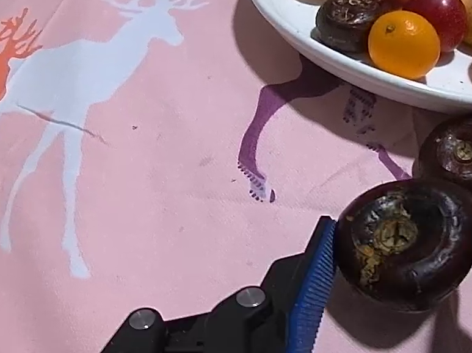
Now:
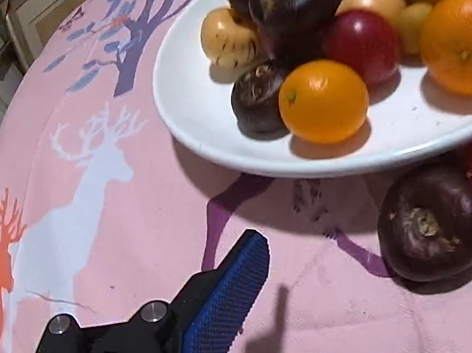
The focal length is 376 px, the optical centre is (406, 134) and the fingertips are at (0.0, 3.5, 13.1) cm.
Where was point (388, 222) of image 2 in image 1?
[434, 144]
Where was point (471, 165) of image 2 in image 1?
out of view
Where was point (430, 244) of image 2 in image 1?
[464, 165]
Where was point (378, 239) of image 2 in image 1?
[413, 163]
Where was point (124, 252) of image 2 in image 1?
[158, 101]
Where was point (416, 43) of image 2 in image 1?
out of view
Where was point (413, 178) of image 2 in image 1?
[461, 121]
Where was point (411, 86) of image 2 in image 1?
[461, 67]
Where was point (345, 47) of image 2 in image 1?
[431, 13]
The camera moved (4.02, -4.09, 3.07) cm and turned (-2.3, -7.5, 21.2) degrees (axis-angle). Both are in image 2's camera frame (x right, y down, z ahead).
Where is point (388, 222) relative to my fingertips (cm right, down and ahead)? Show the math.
Same point in image 1: (434, 144)
Lens distortion: small
Without the rotation = (434, 144) rotated by (2.3, 7.5, -21.2) degrees = (482, 109)
Parallax in y = 109 − 222 = -113 px
Pixels from centre = 109 − 134 = -25 px
Depth = (focal length × move down − pixels from centre × move ahead) / parallax = (376 × (-4.09) − (-25) × 3.07) / (-113) = (-1537.84 − (-76.75)) / (-113) = -1461.09 / (-113) = 12.9 cm
Right of the camera = (x − centre x) × depth / focal length = (388 − 406) × 12.9 / 376 = -0.6 cm
Down from the camera = (y − centre y) × depth / focal length = (222 − 134) × 12.9 / 376 = 3.0 cm
Offset = (right, down, depth) − fingertips = (-0.6, 3.0, 12.9) − (0.0, 3.5, 13.1) = (-0.6, -0.5, -0.2) cm
Is that point where the fingertips would close? yes
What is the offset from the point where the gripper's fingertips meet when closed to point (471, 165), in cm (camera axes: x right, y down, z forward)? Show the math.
Same point in image 1: out of view, so can't triangulate
Depth by eye ≈ 13.3 cm
Right of the camera = (x − centre x) × depth / focal length = (471 − 406) × 13.3 / 376 = 2.3 cm
Down from the camera = (y − centre y) × depth / focal length = (165 − 134) × 13.3 / 376 = 1.1 cm
Offset = (right, down, depth) − fingertips = (2.3, 1.1, 13.3) − (0.0, 3.5, 13.1) = (2.3, -2.4, 0.2) cm
Is that point where the fingertips would close? no
